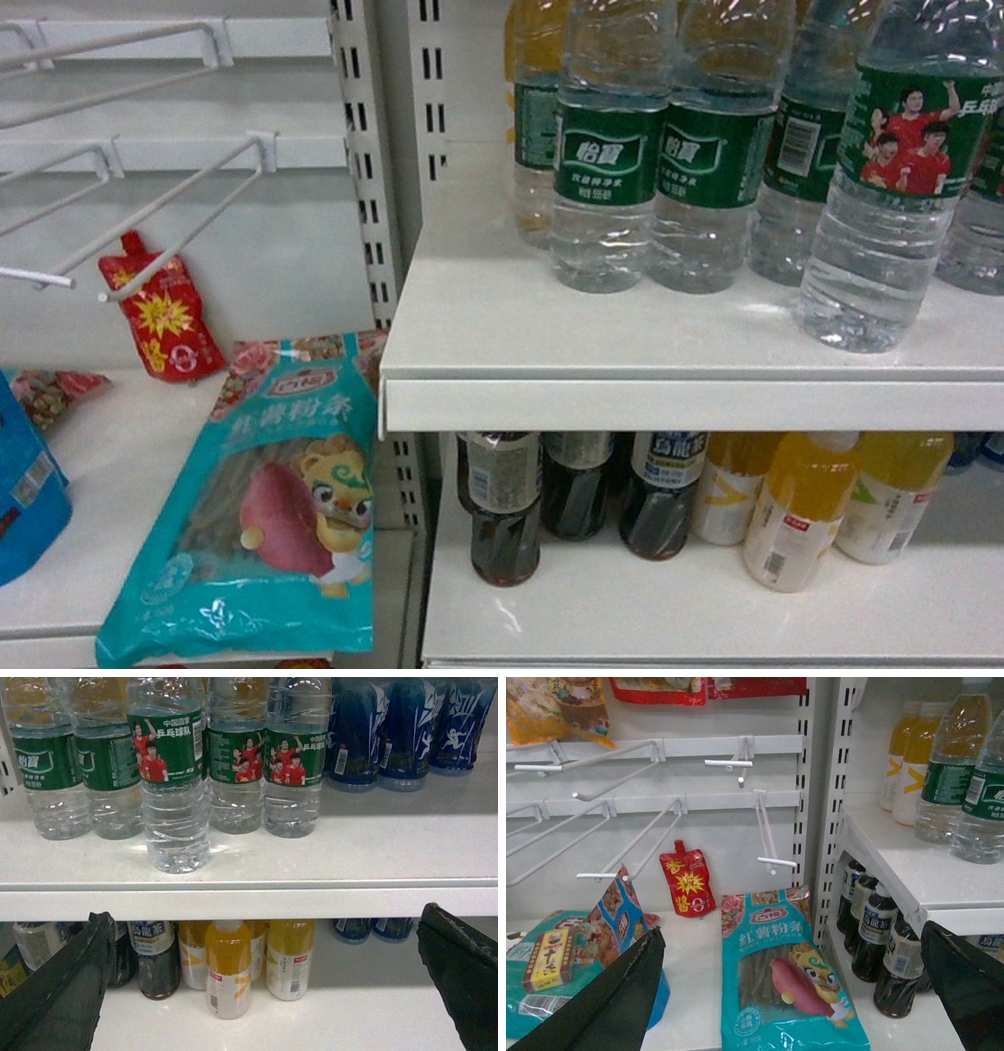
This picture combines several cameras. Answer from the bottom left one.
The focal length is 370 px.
For alignment with the juice bottles at pixel (229, 968), is a rightward move of the end effector required?
Options: Yes | No

No

What distance along the pointing axis separates the jaws from the juice bottles at pixel (229, 968)?
Options: 40.2 inches | 10.2 inches | 79.9 inches | 20.2 inches

10.2 inches

In camera terms, does the TCP go up or down to point at the juice bottles at pixel (229, 968)?
Options: up | down

down

